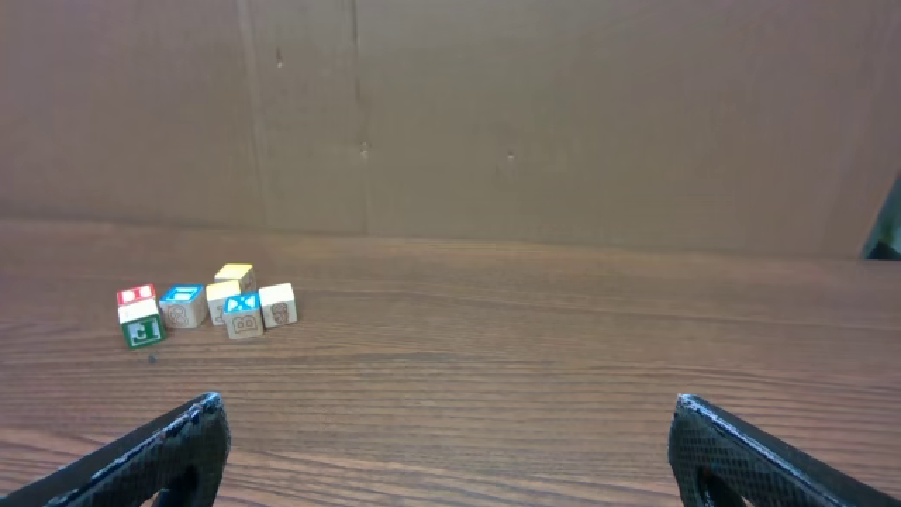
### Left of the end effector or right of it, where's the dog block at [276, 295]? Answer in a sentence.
Aligning the TCP with the dog block at [276, 295] requires a shift to the left.

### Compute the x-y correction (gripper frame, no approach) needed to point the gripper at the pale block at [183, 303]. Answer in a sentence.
To line the gripper up with the pale block at [183, 303] in its own frame, it should move 9.8 inches to the left and 5.9 inches down.

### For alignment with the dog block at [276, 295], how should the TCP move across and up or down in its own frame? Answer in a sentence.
The in-plane displacement from the gripper axis to the dog block at [276, 295] amounts to 6.6 inches to the left and 5.9 inches down.

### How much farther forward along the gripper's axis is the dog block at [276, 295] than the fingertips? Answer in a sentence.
The gripper's remaining advance to be level with the dog block at [276, 295] is 12.2 inches.

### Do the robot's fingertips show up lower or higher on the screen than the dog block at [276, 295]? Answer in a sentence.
In the picture, the robot's fingertips appear lower than the dog block at [276, 295].

